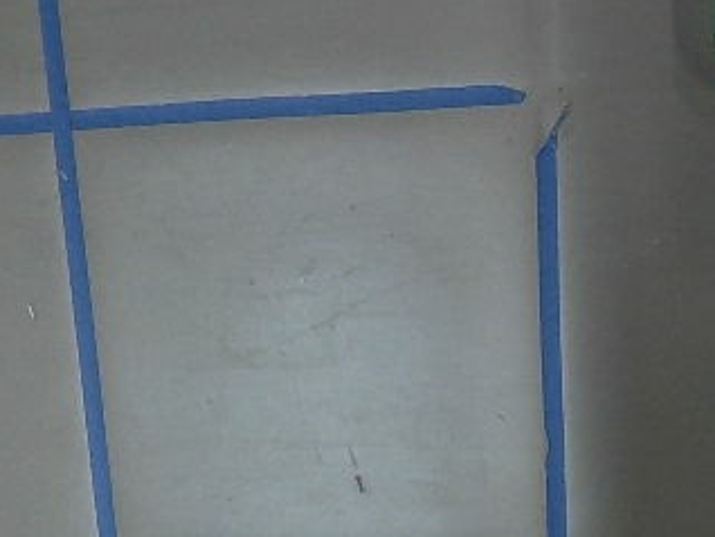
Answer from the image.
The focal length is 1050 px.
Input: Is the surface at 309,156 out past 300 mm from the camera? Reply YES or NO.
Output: YES
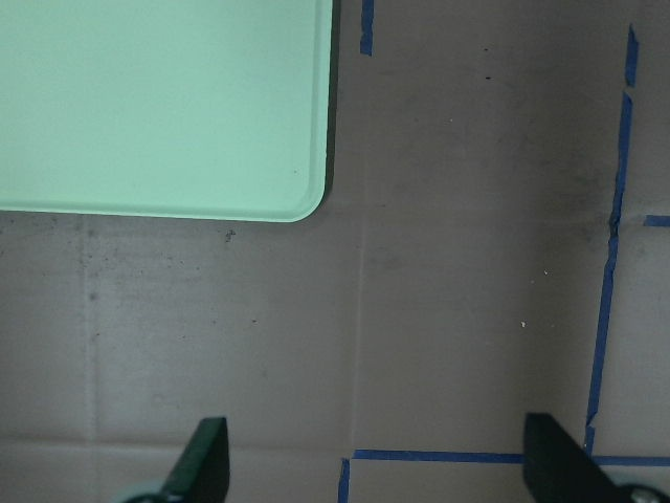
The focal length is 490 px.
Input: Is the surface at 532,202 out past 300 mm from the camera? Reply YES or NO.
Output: YES
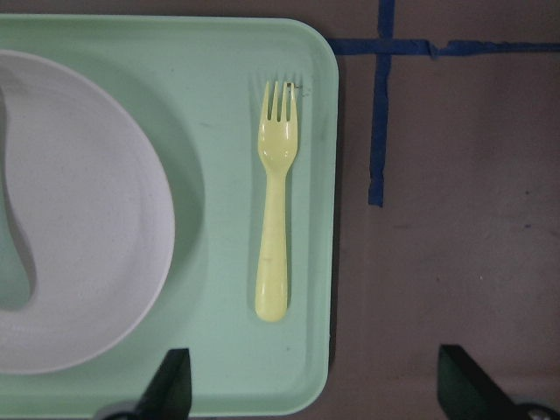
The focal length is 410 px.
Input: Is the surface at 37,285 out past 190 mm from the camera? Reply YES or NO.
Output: YES
